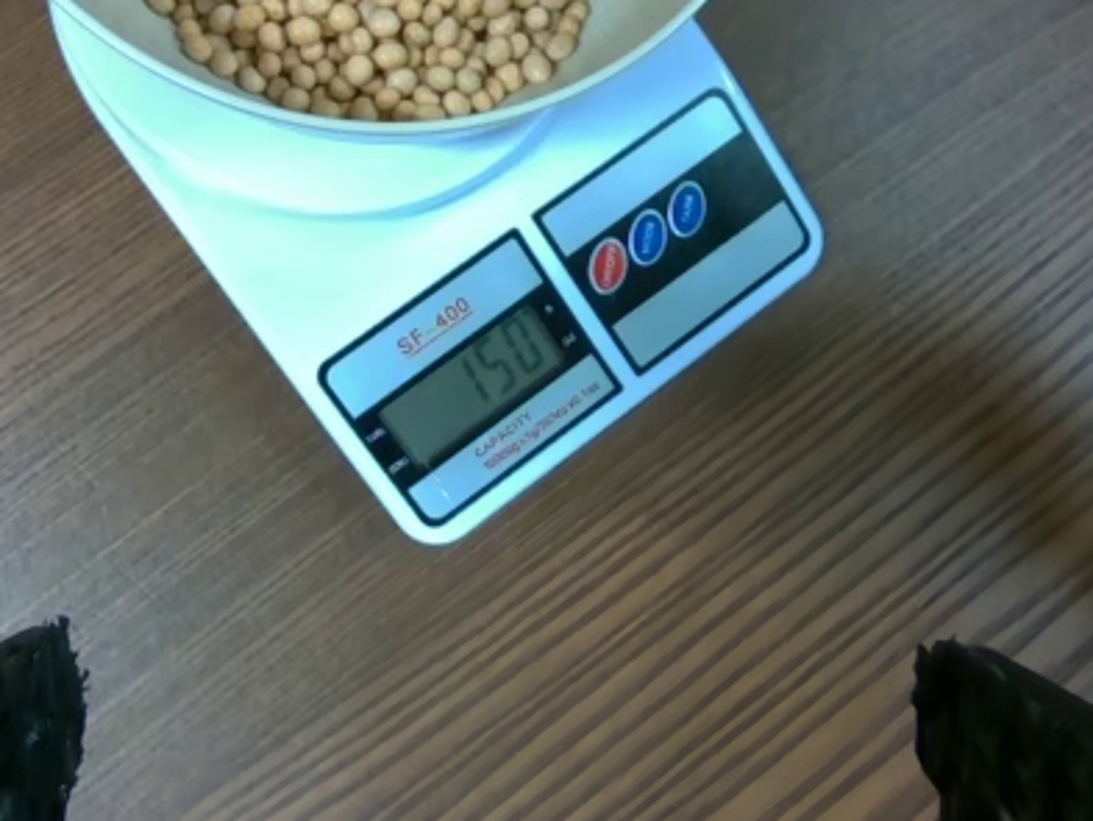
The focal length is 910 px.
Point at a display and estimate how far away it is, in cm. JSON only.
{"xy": [510, 360], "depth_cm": 25.3}
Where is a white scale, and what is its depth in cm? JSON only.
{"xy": [510, 274], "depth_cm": 25.0}
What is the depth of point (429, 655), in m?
0.265
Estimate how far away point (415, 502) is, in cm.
25.0
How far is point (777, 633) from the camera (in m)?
0.281
